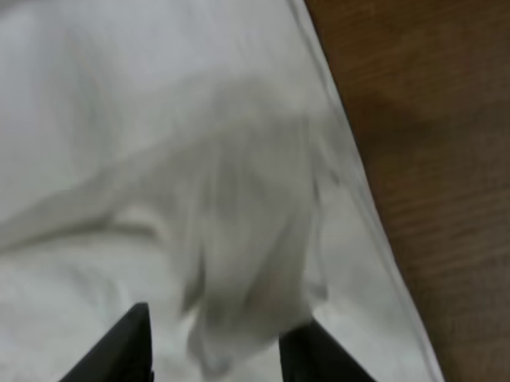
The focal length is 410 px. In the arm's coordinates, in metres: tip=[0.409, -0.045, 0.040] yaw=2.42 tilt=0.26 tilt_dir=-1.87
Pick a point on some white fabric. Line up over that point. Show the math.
White fabric: pixel (4, 130)
Going straight down, the gripper lands at: (240, 245)
Gap right in the image ≈ -0.087 m
Gap up in the image ≈ 0.040 m
Image right, in the arm's axes = (cos(yaw), sin(yaw)) = (cos(2.42), sin(2.42)) = (-0.751, 0.661)
Image up, in the arm's axes = (-sin(yaw), cos(yaw)) = (-0.661, -0.751)
Move = gap right × image right + gap up × image up = -0.087 × (-0.751, 0.661) + 0.040 × (-0.661, -0.751) = (0.039, -0.088) m
Goal = tip + move = (0.409, -0.045) + (0.039, -0.088) = (0.448, -0.133) m
Length of the move = √(0.039² + (-0.088)²) = 0.096 m
Lined up already (within 0.02 m)? 0.096 ≥ 0.02, so no
